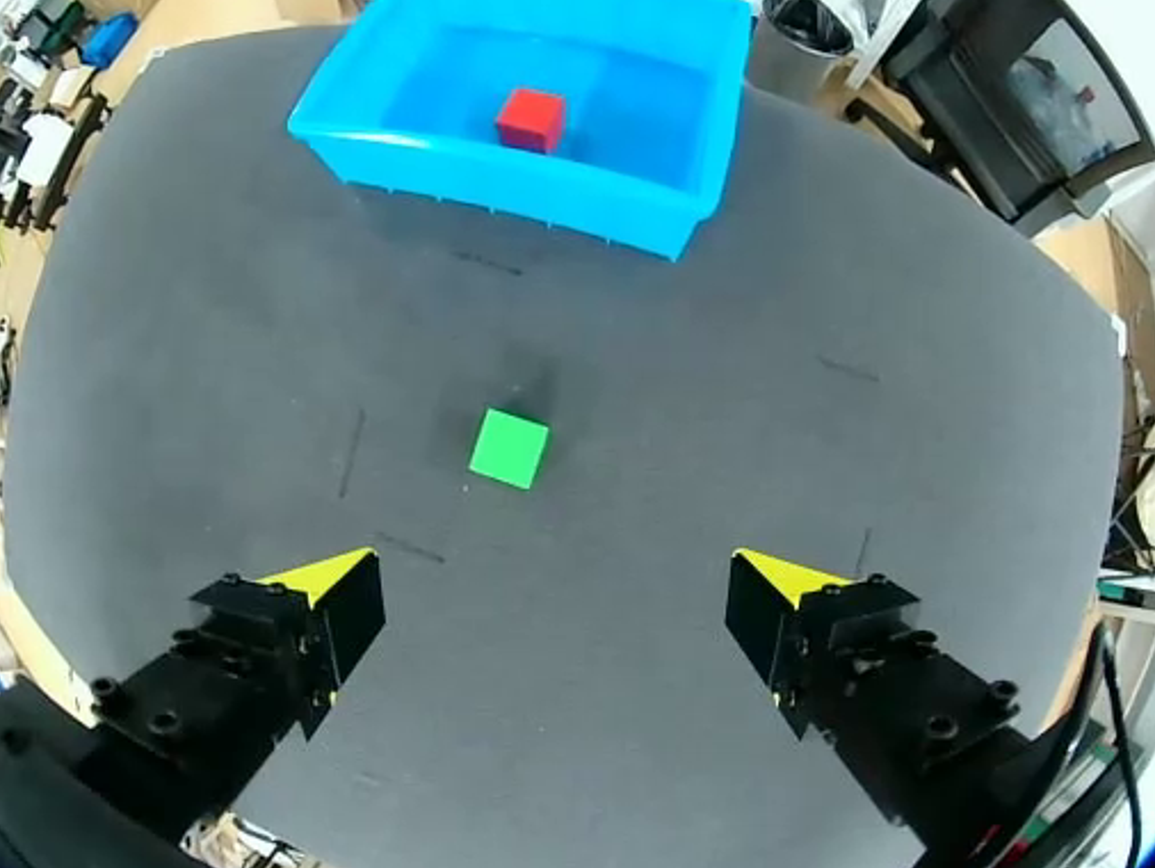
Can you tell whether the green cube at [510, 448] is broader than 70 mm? Nope.
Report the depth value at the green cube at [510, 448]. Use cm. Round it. Its depth is about 22 cm.
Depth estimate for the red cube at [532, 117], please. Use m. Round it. Maybe 0.23 m.
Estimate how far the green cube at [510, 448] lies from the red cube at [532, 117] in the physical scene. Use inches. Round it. My estimate is 7 in.
